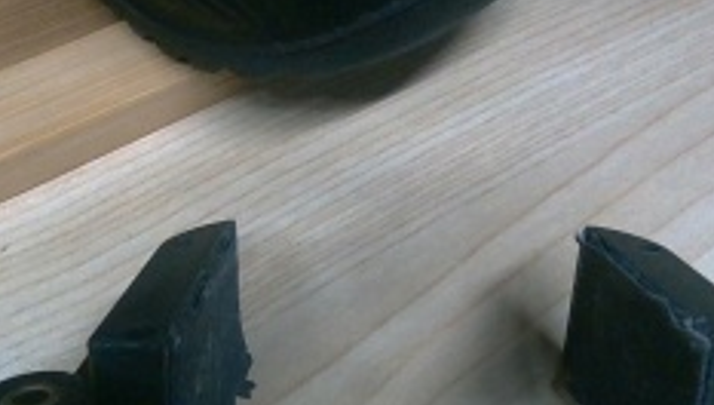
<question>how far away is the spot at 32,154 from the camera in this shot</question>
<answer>11.6cm</answer>
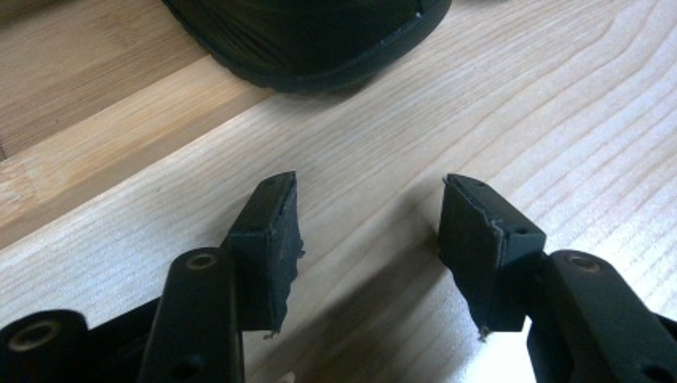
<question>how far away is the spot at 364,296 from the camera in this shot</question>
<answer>10.3cm</answer>
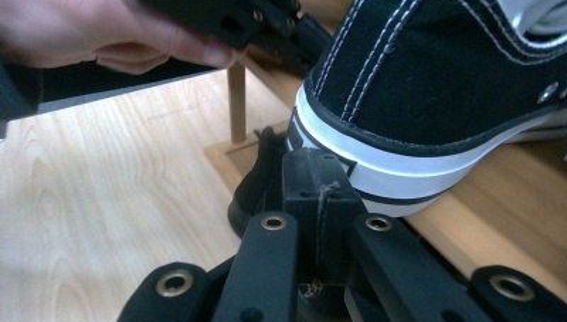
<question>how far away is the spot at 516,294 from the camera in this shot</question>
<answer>5.4cm</answer>
